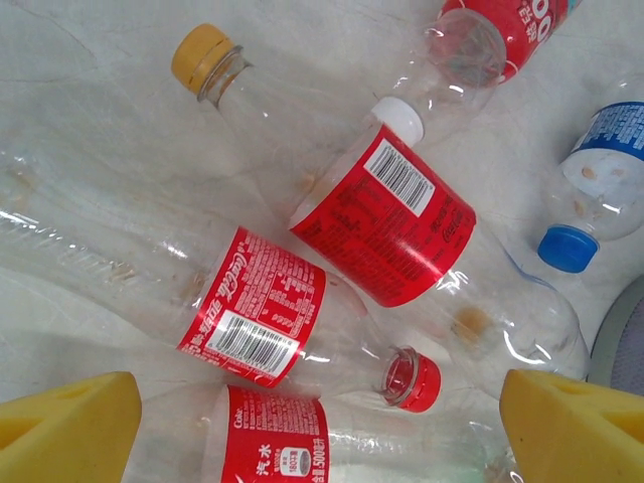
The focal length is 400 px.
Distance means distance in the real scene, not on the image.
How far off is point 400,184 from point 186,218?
3.72 inches

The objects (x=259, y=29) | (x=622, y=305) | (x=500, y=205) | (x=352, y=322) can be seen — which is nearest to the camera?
(x=352, y=322)

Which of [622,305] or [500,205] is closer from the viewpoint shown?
[500,205]

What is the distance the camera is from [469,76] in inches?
8.80

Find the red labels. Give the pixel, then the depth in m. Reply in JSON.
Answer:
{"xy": [257, 307], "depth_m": 0.158}

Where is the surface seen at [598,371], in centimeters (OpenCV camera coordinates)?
(21.2, 9.7, 29.3)

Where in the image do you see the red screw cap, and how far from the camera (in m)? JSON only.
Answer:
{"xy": [427, 385], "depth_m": 0.199}

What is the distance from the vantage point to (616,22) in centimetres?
31.7

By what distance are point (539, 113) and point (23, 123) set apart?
325mm

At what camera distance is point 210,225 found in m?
0.171

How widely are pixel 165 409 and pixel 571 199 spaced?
29.4 cm

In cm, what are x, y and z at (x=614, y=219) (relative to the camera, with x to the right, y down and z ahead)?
(19.5, -1.5, 25.6)

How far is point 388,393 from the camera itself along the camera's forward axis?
20.4cm

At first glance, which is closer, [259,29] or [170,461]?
[170,461]

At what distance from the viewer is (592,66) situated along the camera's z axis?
307 mm

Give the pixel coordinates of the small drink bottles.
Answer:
(503, 322)

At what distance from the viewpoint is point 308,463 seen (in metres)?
0.164

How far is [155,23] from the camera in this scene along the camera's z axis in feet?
0.692

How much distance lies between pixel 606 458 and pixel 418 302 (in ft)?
0.452

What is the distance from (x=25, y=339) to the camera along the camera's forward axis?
0.186 metres
